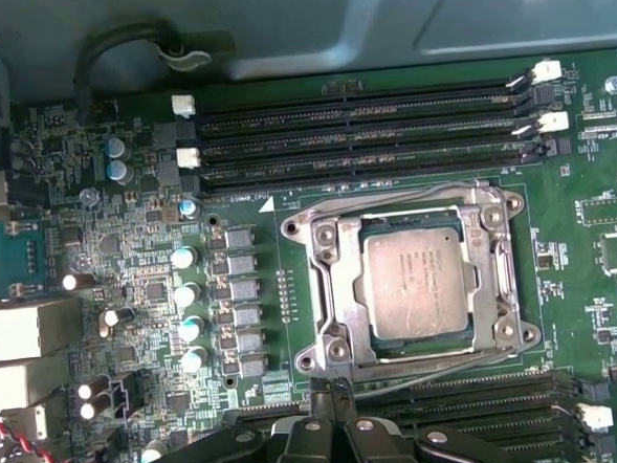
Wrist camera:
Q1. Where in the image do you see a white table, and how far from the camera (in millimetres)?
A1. I can't answer that: there isn't a white table in the photo.

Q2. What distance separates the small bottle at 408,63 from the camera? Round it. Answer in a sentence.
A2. There isn't a small bottle in this view.

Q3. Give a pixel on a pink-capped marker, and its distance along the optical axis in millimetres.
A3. This photo doesn't show any pink-capped marker.

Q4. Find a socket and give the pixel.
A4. 389,204

